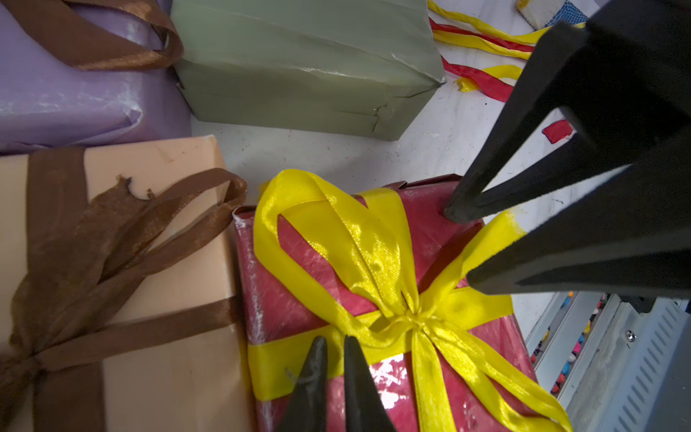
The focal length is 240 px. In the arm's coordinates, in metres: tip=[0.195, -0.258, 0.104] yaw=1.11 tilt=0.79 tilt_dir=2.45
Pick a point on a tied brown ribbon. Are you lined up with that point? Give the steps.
Tied brown ribbon: pixel (92, 260)
Going straight down, the gripper lands at: (340, 350)
Gap right in the image ~ -0.097 m
Gap up in the image ~ 0.032 m
Image right, in the arm's axes = (cos(yaw), sin(yaw)) = (cos(1.11), sin(1.11)) = (0.445, 0.896)
Image up, in the arm's axes = (-sin(yaw), cos(yaw)) = (-0.896, 0.445)
Move = gap right * image right + gap up * image up = -0.097 * (0.445, 0.896) + 0.032 * (-0.896, 0.445) = (-0.072, -0.073) m
Target = tip + move = (0.195, -0.258) + (-0.072, -0.073) = (0.123, -0.331) m
Length of the move = sqrt((-0.072)**2 + (-0.073)**2) = 0.103 m
Lined up (within 0.02 m)? 0.103 >= 0.02, so no
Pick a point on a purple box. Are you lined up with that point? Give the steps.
Purple box: pixel (63, 105)
Going straight down, the gripper lands at: (340, 350)
Gap right in the image ~ -0.116 m
Gap up in the image ~ 0.091 m
Image right, in the arm's axes = (cos(yaw), sin(yaw)) = (cos(1.11), sin(1.11)) = (0.445, 0.896)
Image up, in the arm's axes = (-sin(yaw), cos(yaw)) = (-0.896, 0.445)
Move = gap right * image right + gap up * image up = -0.116 * (0.445, 0.896) + 0.091 * (-0.896, 0.445) = (-0.133, -0.063) m
Target = tip + move = (0.195, -0.258) + (-0.133, -0.063) = (0.062, -0.321) m
Length of the move = sqrt((-0.133)**2 + (-0.063)**2) = 0.147 m
Lined up (within 0.02 m)? 0.147 >= 0.02, so no
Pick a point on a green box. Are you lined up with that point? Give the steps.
Green box: pixel (334, 66)
Going straight down, the gripper lands at: (340, 350)
Gap right in the image ~ 0.000 m
Gap up in the image ~ 0.145 m
Image right, in the arm's axes = (cos(yaw), sin(yaw)) = (cos(1.11), sin(1.11)) = (0.445, 0.896)
Image up, in the arm's axes = (-sin(yaw), cos(yaw)) = (-0.896, 0.445)
Move = gap right * image right + gap up * image up = 0.000 * (0.445, 0.896) + 0.145 * (-0.896, 0.445) = (-0.130, 0.065) m
Target = tip + move = (0.195, -0.258) + (-0.130, 0.065) = (0.065, -0.193) m
Length of the move = sqrt((-0.130)**2 + 0.065**2) = 0.145 m
Lined up (within 0.02 m)? 0.145 >= 0.02, so no
